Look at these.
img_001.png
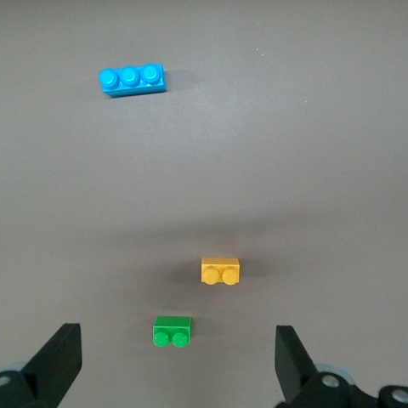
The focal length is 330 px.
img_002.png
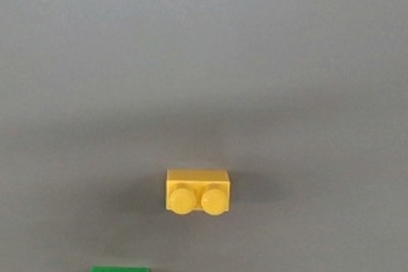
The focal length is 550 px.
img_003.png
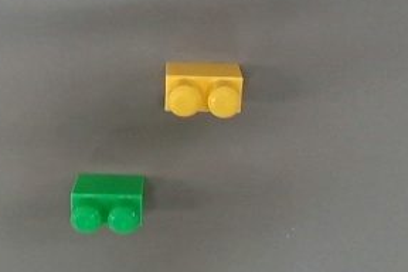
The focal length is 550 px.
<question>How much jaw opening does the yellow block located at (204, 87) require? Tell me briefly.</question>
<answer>0.060 metres, roughly.</answer>
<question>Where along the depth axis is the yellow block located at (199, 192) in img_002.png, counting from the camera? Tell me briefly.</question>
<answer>The camera is 0.543 metres from the yellow block located at (199, 192) in img_002.png.</answer>
